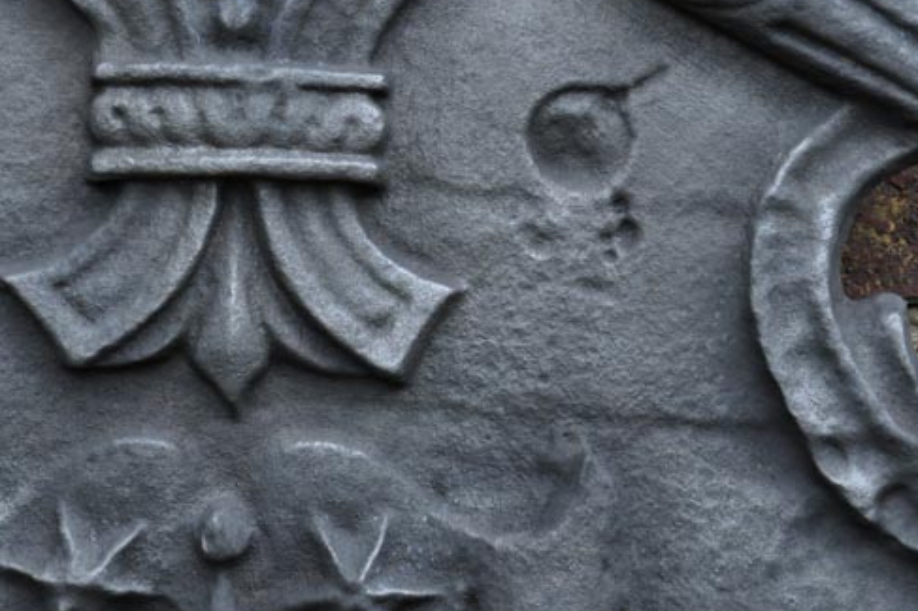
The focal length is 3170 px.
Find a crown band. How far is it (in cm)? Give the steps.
Pixel: (234, 123)
Edge pixels: (91, 119), (381, 123)
Size in the image = √((381 − 91)² + (123 − 119)²) = 290 px
True size ≈ 8.6 cm
Distance from the camera = focal length × true size / size in the image = 3170 × 8.6 / 290 = 94.0 cm
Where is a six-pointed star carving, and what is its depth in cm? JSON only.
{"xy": [80, 574], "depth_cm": 95.2}
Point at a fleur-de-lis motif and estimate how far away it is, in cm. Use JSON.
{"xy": [236, 85], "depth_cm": 93.2}
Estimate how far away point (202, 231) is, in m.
0.94
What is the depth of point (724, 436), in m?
0.95
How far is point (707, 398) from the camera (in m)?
0.95
